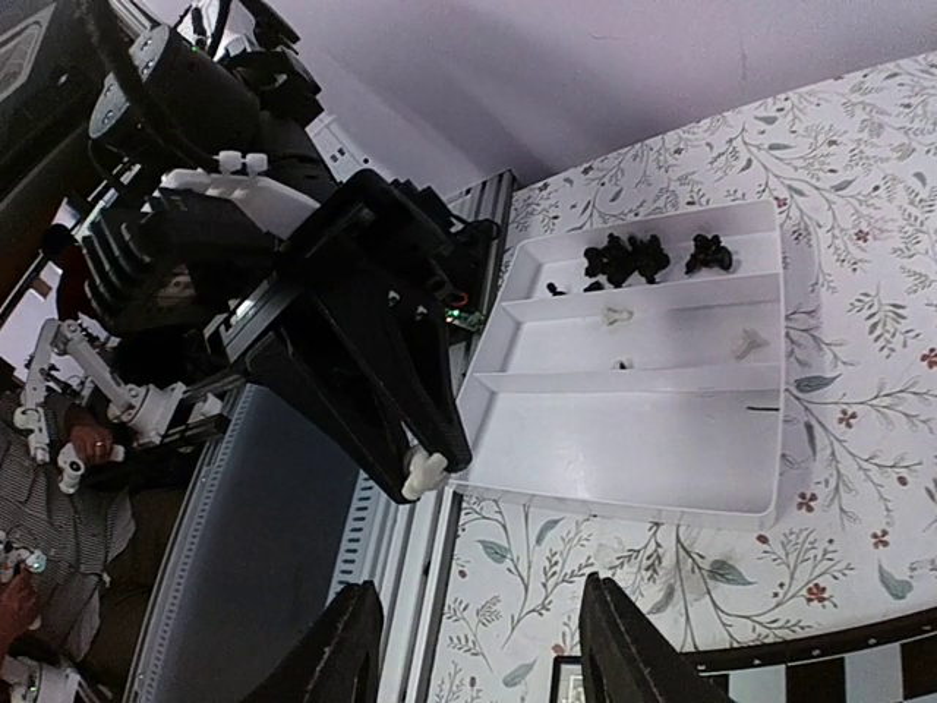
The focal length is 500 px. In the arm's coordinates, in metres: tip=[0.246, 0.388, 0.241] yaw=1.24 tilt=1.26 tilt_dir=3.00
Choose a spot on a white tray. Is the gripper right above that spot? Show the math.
White tray: at (659, 440)
Spot straight below the gripper: (678, 666)
Gap right in the image ~ 0.019 m, after correcting for the viewing angle (in raw pixels, the point is left of the landing spot)
Gap up in the image ~ 0.157 m
Image right, in the arm's axes = (cos(yaw), sin(yaw)) = (cos(1.24), sin(1.24)) = (0.325, 0.946)
Image up, in the arm's axes = (-sin(yaw), cos(yaw)) = (-0.946, 0.325)
Move = gap right * image right + gap up * image up = 0.019 * (0.325, 0.946) + 0.157 * (-0.946, 0.325) = (-0.142, 0.069) m
New position = tip + move = (0.246, 0.388) + (-0.142, 0.069) = (0.104, 0.457) m
Length of the move = sqrt((-0.142)**2 + 0.069**2) = 0.158 m
Lined up (within 0.02 m)? 0.158 >= 0.02, so no
